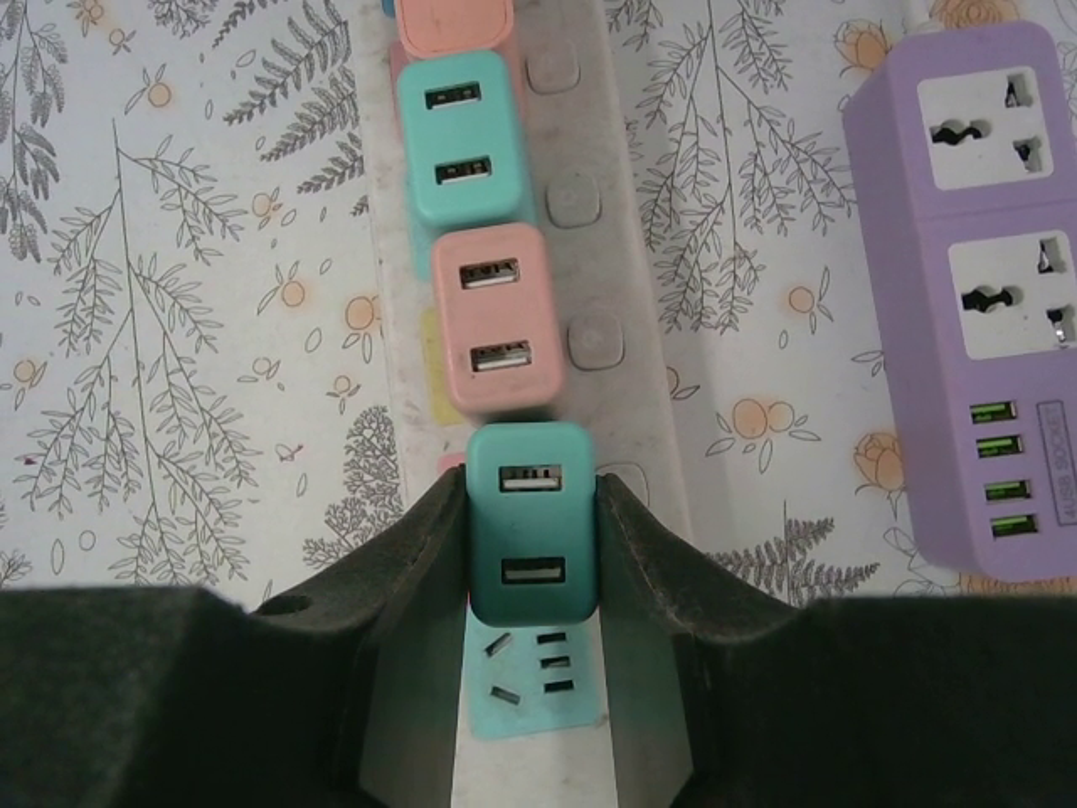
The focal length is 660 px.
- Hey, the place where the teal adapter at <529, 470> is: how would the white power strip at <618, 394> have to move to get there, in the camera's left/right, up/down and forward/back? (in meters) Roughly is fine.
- Left: 0.02 metres, then down: 0.02 metres, then back: 0.05 metres
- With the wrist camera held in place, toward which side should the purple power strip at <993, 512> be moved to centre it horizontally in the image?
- Left
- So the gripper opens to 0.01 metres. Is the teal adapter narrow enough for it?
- No
